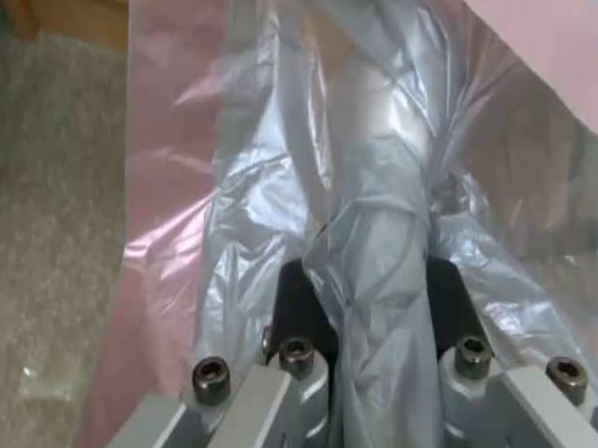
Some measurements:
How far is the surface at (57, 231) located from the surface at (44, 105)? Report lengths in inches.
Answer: 3.7 inches.
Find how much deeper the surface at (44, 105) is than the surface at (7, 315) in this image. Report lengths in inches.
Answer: 2.4 inches.
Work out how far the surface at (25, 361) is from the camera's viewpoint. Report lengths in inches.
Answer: 12.8 inches.
